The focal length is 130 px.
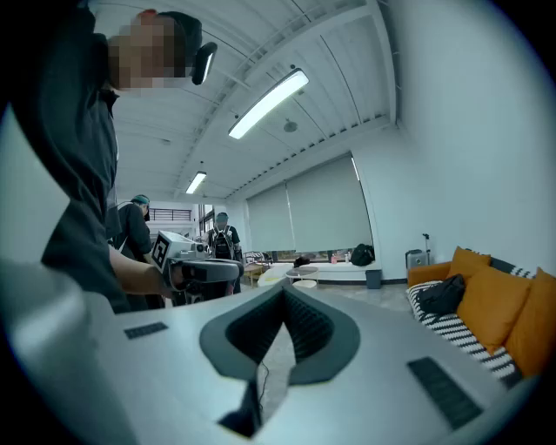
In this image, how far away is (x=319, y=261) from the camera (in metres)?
2.857

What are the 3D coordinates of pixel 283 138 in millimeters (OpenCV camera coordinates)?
(93, -1622, 2297)

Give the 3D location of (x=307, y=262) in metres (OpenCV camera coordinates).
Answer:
(0.689, 0.940, 2.967)

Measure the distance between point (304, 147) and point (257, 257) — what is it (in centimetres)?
322.1

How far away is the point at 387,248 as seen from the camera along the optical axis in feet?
5.767

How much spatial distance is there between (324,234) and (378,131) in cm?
232.8

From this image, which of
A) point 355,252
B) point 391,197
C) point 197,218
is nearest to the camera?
point 391,197

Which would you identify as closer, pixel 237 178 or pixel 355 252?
pixel 355 252

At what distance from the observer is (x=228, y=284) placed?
0.222 meters

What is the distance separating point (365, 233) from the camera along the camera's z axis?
2.166 m

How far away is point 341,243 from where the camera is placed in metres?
2.463

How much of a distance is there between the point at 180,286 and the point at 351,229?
8.747 ft

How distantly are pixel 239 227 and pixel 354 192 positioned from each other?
3.562 m

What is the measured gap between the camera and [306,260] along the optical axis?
297.9cm

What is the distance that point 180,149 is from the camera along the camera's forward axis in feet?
6.619

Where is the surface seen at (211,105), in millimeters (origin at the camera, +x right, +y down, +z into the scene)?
(-947, -1618, 1360)

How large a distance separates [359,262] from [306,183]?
6.684 ft

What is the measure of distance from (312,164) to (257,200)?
2.036 m

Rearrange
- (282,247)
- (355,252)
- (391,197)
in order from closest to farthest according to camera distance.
(391,197) → (355,252) → (282,247)

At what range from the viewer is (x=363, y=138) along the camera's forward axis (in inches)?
77.33

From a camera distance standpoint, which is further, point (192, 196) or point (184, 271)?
point (192, 196)

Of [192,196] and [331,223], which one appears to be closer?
[331,223]

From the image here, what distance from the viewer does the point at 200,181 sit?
272.4cm
